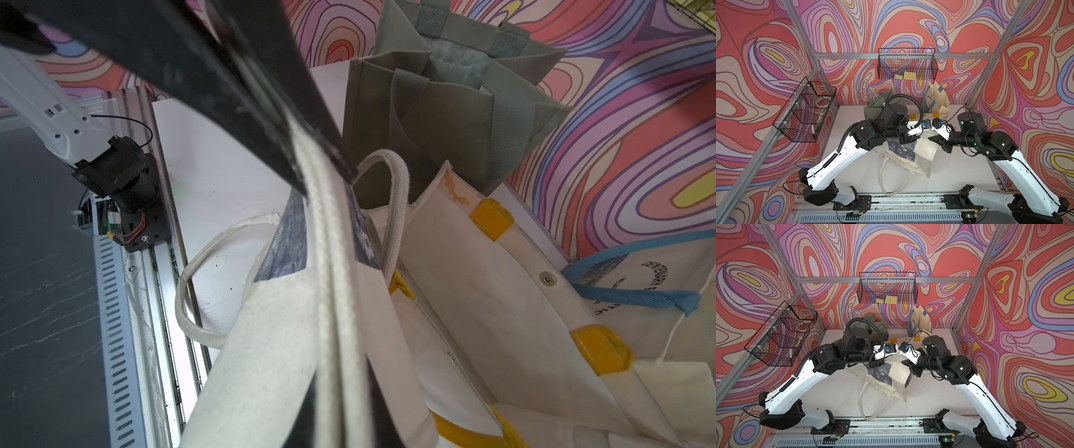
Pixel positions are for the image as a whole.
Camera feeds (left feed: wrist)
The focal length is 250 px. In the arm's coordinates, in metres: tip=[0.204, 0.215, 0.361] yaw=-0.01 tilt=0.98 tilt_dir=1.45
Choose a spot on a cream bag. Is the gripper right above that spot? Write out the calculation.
Cream bag: pixel (484, 291)
Spot straight below the gripper: (312, 372)
Offset right in the picture ≈ 0.225 m
Offset up in the picture ≈ 0.091 m
Picture right, in the arm's axes = (cos(yaw), sin(yaw)) = (cos(-0.01), sin(-0.01)) = (1.000, -0.010)
Picture up, in the arm's axes = (-sin(yaw), cos(yaw)) = (0.010, 1.000)
Move = offset right × picture right + offset up × picture up = 0.225 × (1.000, -0.010) + 0.091 × (0.010, 1.000) = (0.226, 0.089) m
Target = tip + move = (0.204, 0.215) + (0.226, 0.089) = (0.430, 0.304) m
Distance to move = √(0.226² + 0.089²) = 0.243 m
Lined up (within 0.02 m)? 0.243 ≥ 0.02, so no
